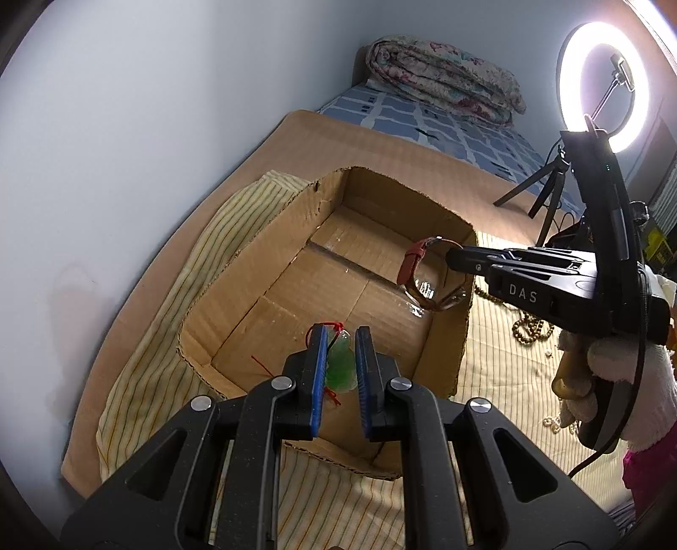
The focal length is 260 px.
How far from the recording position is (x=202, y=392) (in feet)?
0.552

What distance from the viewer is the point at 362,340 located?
4.37 inches

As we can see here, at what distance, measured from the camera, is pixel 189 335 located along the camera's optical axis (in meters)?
0.148

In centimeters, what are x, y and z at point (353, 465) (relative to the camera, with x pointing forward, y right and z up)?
(12.2, 0.8, -11.8)

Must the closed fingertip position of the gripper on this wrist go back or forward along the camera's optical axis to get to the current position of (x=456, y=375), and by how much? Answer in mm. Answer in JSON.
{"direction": "forward", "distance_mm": 23}

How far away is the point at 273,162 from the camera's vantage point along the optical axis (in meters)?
0.375

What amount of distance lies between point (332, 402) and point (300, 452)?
0.048m

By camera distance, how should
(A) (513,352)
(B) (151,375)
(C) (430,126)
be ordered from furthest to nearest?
(C) (430,126) → (A) (513,352) → (B) (151,375)

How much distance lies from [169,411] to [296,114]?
1.815 feet

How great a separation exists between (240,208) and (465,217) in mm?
336

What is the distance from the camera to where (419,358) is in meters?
0.218

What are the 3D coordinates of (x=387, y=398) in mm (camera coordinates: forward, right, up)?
(78, 16, -44)

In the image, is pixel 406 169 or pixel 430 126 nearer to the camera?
pixel 406 169

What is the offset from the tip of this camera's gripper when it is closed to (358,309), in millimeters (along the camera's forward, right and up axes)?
(108, 18, -4)

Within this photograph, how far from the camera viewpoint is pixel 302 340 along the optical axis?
0.685 ft

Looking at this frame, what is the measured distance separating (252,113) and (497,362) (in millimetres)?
486

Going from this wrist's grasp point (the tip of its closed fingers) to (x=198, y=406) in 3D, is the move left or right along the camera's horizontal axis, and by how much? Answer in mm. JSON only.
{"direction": "left", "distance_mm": 43}

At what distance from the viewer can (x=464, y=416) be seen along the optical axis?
6.2 centimetres

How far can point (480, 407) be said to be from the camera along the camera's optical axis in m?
0.062

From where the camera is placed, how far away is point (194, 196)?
0.297 meters

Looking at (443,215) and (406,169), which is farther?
(406,169)

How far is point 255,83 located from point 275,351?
1.262ft

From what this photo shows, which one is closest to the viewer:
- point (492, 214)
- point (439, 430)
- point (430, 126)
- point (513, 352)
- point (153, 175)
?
point (439, 430)

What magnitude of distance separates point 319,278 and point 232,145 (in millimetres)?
259

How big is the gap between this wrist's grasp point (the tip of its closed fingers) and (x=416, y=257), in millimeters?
91

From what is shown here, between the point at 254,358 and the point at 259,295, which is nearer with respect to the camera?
the point at 254,358

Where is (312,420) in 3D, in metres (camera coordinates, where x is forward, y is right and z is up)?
(0.065, -0.008, -0.044)
